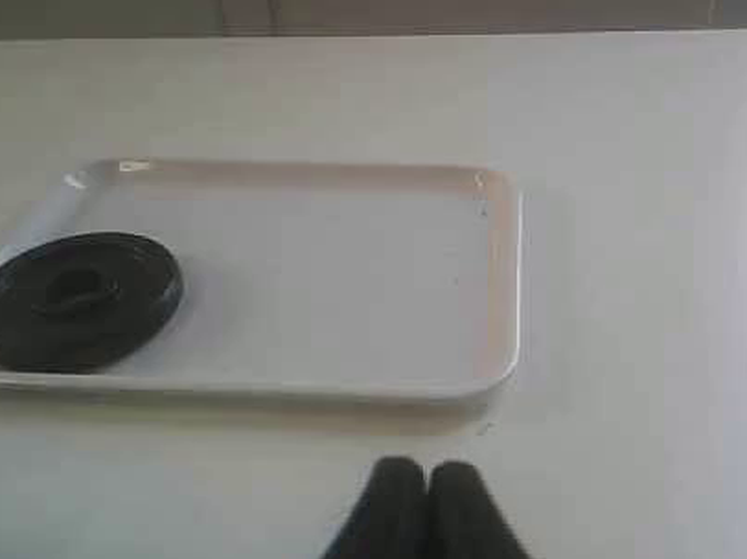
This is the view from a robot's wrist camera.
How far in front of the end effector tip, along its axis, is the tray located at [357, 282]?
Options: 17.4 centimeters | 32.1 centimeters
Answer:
32.1 centimeters
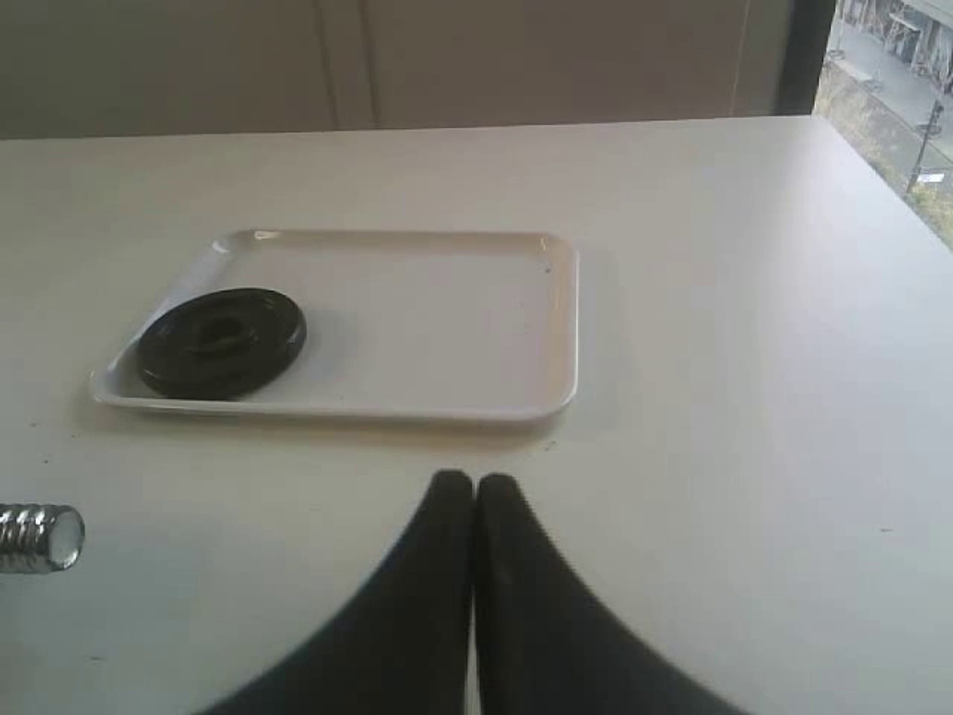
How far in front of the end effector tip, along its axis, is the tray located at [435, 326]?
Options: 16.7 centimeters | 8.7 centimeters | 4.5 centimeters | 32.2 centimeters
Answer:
32.2 centimeters
